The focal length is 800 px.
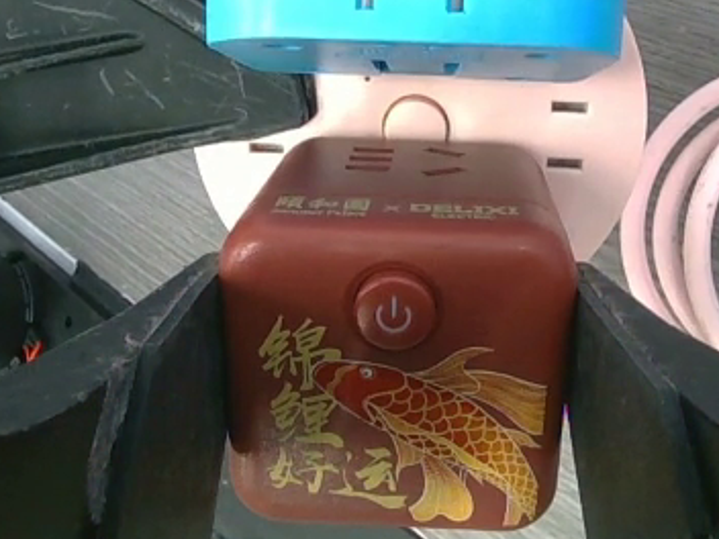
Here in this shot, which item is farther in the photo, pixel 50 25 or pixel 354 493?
pixel 50 25

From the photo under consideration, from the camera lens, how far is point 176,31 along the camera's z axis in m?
0.158

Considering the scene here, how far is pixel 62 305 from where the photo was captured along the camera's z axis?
17.02 inches

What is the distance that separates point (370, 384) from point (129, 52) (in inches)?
3.31

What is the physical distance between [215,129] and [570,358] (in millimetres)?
86

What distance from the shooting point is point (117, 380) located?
92 millimetres

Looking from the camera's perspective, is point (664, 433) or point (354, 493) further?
point (354, 493)

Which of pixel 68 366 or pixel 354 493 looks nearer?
pixel 68 366

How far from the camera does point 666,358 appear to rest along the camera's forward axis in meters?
0.097

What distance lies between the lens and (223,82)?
6.39 inches

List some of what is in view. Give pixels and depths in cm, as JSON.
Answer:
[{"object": "dark red cube plug", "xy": [395, 360], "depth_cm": 12.6}]

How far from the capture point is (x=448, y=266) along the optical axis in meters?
0.120

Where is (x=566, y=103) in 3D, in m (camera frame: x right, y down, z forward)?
(0.042, -0.034, 0.159)

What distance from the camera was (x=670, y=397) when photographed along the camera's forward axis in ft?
0.288

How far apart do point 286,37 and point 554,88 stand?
6.7 cm

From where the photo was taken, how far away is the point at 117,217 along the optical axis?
1.379ft

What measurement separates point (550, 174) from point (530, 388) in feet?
0.184

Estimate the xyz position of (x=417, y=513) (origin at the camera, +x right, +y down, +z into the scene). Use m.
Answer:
(0.010, 0.039, 0.134)
